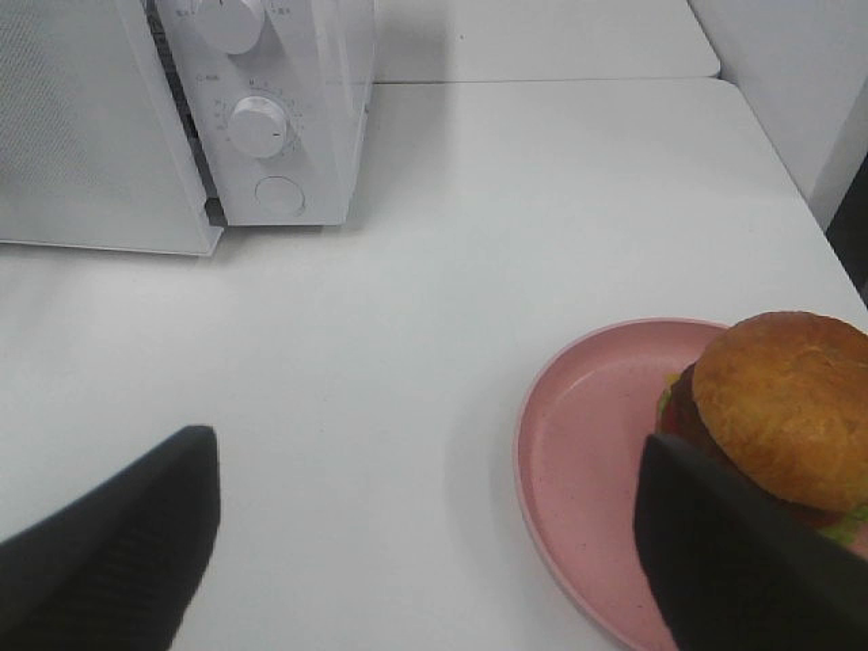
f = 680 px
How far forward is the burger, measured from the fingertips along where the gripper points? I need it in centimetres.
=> Around 15.5 cm forward.
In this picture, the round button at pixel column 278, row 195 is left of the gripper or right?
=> I'd say left.
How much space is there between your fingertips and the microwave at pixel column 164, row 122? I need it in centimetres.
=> About 40.1 cm from the microwave.
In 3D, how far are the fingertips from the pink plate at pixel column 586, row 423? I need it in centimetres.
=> Close to 27.9 cm.
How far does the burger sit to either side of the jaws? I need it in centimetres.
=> 14.0 cm right.
